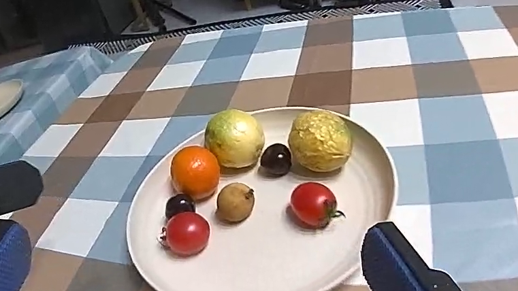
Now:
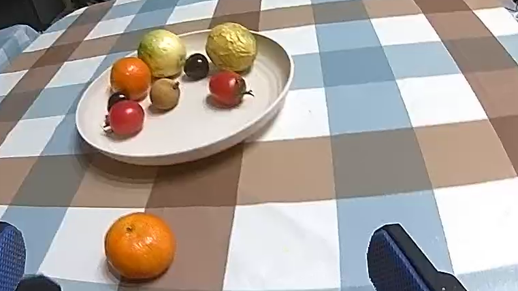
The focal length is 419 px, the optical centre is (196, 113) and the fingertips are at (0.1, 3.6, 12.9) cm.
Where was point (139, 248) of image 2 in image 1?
out of view
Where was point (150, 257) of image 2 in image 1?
out of view
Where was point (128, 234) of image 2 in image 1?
out of view
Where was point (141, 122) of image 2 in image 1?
[205, 239]
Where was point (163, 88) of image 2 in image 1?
[233, 198]
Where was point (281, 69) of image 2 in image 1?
[381, 179]
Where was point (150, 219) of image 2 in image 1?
out of view
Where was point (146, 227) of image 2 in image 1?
out of view
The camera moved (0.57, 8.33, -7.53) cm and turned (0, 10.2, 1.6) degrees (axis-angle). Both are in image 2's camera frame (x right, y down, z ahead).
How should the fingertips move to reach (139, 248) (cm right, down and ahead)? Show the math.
Match in image 1: out of view, so can't triangulate
Depth by eye ~ 22.7 cm
Right of the camera ~ -3.2 cm
Down from the camera ~ 7.6 cm
From the fingertips = (right, down, depth) - fingertips = (-3.2, 7.6, 22.7) - (0.1, 3.6, 12.9) = (-3.3, 4.0, 9.8) cm
Between the fingers? no
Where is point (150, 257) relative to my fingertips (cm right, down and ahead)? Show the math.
Match in image 1: out of view, so can't triangulate
Depth by eye ~ 22.7 cm
Right of the camera ~ -2.6 cm
Down from the camera ~ 8.2 cm
From the fingertips = (right, down, depth) - fingertips = (-2.6, 8.2, 22.7) - (0.1, 3.6, 12.9) = (-2.7, 4.6, 9.8) cm
Between the fingers? no
